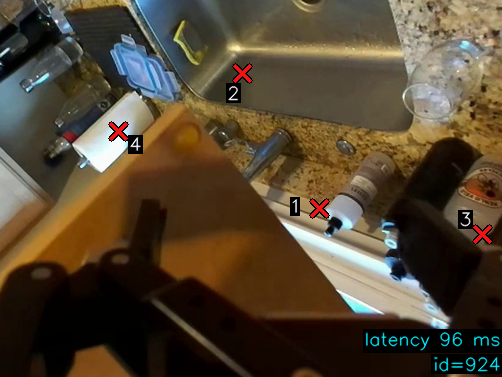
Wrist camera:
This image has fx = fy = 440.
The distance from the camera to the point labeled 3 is 0.736 meters.
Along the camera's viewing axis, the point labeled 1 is 1.073 meters out.
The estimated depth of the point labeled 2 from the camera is 1.338 meters.
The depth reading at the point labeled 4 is 1.524 meters.
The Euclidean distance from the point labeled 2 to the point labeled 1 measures 0.509 meters.
